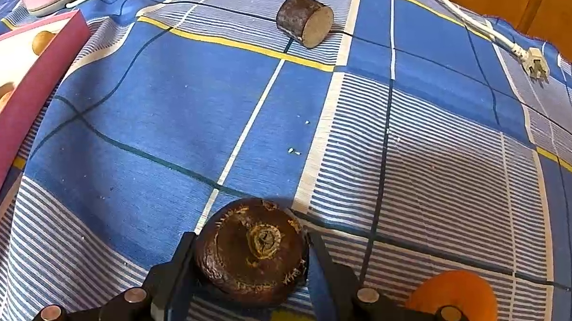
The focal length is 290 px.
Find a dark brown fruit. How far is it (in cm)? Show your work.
Location: (250, 251)
Endpoints: (215, 213), (292, 290)
Size in the image = √((292 − 215)² + (290 − 213)²) = 109 px
Actual size ≈ 4.0 cm
Distance from the camera = focal length × actual size / size in the image = 290 × 4.0 / 109 = 10.6 cm
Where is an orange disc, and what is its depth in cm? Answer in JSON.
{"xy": [463, 290], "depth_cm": 7.7}
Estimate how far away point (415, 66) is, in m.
0.19
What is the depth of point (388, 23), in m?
0.22
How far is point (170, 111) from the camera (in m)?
0.17
